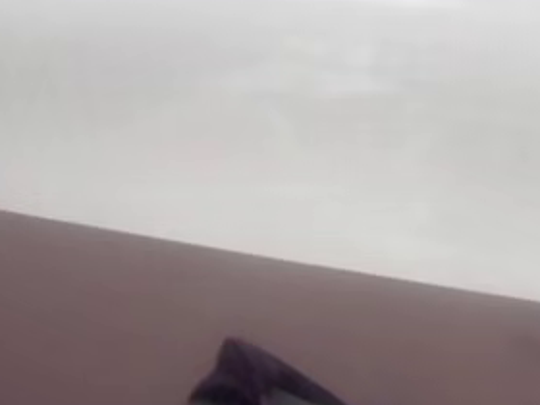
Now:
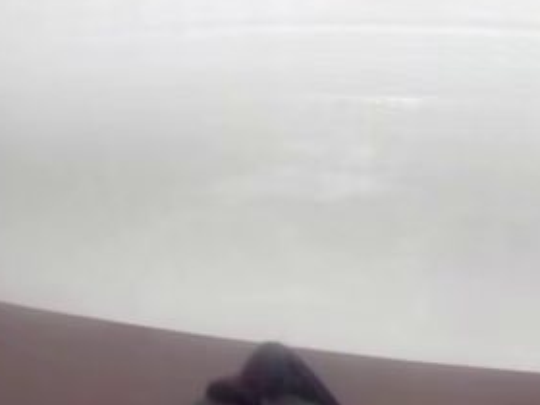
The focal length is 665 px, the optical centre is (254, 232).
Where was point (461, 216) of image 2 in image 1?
[469, 126]
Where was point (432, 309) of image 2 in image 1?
[432, 221]
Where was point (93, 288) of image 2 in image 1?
[75, 187]
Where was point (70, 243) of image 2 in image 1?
[51, 140]
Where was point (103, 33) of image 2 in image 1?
out of view
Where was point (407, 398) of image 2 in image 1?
[405, 322]
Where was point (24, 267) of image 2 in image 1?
[3, 165]
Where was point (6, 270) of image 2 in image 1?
out of view
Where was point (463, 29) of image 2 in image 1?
out of view
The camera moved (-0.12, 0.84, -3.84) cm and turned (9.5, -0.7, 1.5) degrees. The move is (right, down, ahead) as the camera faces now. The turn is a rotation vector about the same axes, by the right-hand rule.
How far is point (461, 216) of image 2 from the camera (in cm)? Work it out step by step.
Same point in image 1: (469, 126)
Lens distortion: too large to triangulate
Depth by eye ≈ 54.0 cm
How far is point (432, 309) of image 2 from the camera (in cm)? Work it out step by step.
Same point in image 1: (432, 221)
Lens distortion: too large to triangulate
Depth by eye ≈ 58.7 cm
